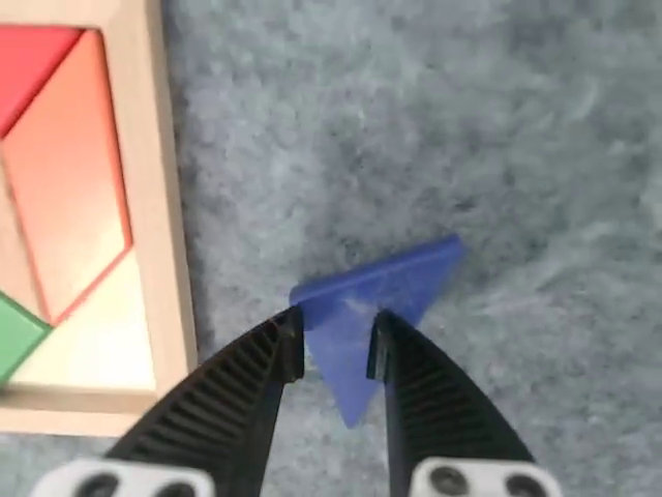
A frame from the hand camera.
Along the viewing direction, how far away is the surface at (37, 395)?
~142 millimeters.
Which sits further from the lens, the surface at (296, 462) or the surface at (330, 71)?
The surface at (296, 462).
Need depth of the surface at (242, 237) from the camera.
~125 millimeters.
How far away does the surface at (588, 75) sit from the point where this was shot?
~103 millimeters.
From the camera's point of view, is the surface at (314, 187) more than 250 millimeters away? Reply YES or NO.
NO.
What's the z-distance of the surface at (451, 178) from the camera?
~115 millimeters.
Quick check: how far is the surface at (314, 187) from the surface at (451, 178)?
~34 millimeters.
